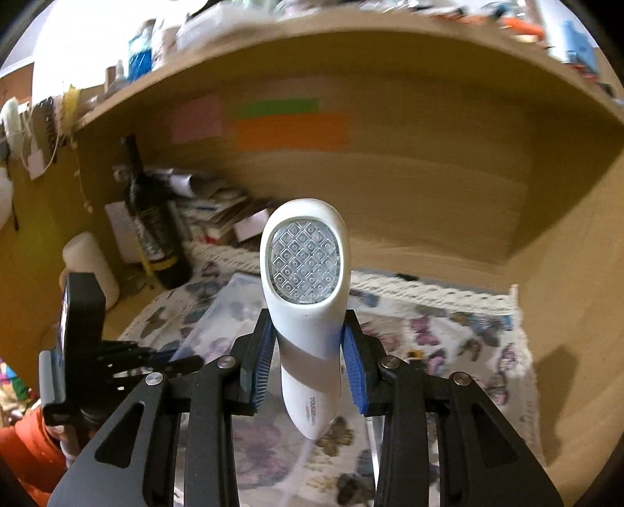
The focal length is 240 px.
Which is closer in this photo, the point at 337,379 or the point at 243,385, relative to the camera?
the point at 243,385

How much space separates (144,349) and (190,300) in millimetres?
172

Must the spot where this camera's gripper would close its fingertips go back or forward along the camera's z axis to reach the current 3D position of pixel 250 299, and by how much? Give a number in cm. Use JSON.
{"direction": "forward", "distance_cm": 20.9}

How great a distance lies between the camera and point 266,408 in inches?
8.54

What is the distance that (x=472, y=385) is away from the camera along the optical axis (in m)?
0.06

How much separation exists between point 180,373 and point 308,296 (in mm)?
167

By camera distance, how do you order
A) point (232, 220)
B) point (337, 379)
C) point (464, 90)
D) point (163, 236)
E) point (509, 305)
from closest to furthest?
point (337, 379)
point (464, 90)
point (509, 305)
point (163, 236)
point (232, 220)

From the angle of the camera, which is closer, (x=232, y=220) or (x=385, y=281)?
(x=385, y=281)

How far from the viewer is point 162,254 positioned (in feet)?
1.18

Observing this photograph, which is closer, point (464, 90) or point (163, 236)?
point (464, 90)

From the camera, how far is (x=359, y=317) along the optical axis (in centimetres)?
32.1

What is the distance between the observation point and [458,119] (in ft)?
0.83

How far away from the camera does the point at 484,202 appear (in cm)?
30.0

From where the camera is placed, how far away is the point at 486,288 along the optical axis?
0.30 meters

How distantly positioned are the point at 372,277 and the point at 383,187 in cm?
14.3

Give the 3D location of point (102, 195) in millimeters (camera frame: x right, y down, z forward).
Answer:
(-411, -130, 348)

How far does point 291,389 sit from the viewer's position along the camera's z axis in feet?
0.38

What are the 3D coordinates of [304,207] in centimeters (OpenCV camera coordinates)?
(0.0, -2.1, 9.8)

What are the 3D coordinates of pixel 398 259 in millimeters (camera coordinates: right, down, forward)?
(169, 1, 413)

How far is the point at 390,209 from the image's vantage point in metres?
0.37

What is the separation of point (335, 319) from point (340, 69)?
33.0cm

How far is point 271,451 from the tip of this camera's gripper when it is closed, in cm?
16.0

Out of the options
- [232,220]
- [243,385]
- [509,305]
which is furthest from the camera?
[232,220]

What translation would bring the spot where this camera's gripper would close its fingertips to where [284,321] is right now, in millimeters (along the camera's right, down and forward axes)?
(-10, -10, -28)

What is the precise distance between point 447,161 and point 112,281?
2.065 feet

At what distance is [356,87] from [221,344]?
0.41 meters

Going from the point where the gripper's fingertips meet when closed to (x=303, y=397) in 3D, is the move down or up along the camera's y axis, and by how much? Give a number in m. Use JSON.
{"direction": "down", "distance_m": 0.038}
